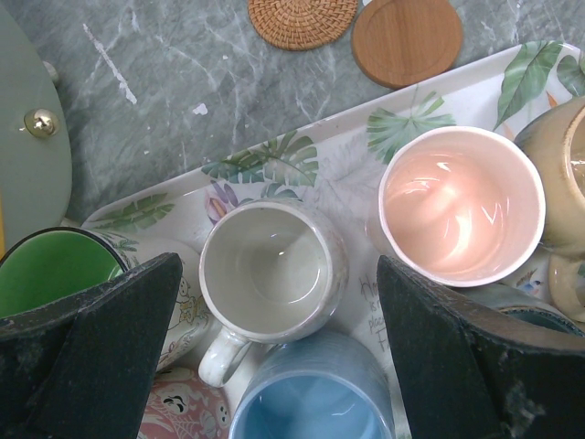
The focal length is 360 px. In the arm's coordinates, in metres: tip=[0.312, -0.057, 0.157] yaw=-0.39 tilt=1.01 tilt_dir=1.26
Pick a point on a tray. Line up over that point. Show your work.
Tray: pixel (327, 164)
Where the gripper would land: (318, 268)
Error right in the picture ≈ 0.008 m
Error up in the picture ≈ 0.086 m
Picture right, in the arm's axes = (cos(yaw), sin(yaw)) = (cos(-0.39), sin(-0.39)) = (0.925, -0.380)
Picture up, in the arm's axes = (-sin(yaw), cos(yaw)) = (0.380, 0.925)
Move = error right × picture right + error up × picture up = 0.008 × (0.925, -0.380) + 0.086 × (0.380, 0.925) = (0.040, 0.077) m
Target = tip + move = (0.312, -0.057) + (0.040, 0.077) = (0.352, 0.020) m
Distance to move = √(0.040² + 0.077²) = 0.087 m
Lined up before the move (within 0.02 m)? 0.087 ≥ 0.02, so no
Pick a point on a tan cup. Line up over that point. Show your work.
Tan cup: pixel (553, 141)
Where the gripper would land: (318, 268)
Error right in the picture ≈ 0.137 m
Error up in the picture ≈ 0.069 m
Picture right, in the arm's axes = (cos(yaw), sin(yaw)) = (cos(-0.39), sin(-0.39)) = (0.925, -0.380)
Picture up, in the arm's axes = (-sin(yaw), cos(yaw)) = (0.380, 0.925)
Move = error right × picture right + error up × picture up = 0.137 × (0.925, -0.380) + 0.069 × (0.380, 0.925) = (0.153, 0.012) m
Target = tip + move = (0.312, -0.057) + (0.153, 0.012) = (0.465, -0.045) m
Distance to move = √(0.153² + 0.012²) = 0.153 m
Lined up before the move (within 0.02 m)? 0.153 ≥ 0.02, so no
